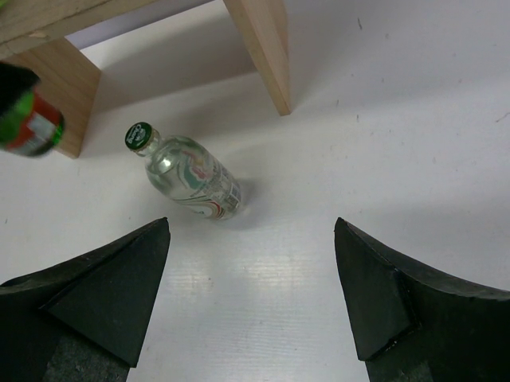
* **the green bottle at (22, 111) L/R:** left
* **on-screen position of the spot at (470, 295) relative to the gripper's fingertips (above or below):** below
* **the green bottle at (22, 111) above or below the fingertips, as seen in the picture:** above
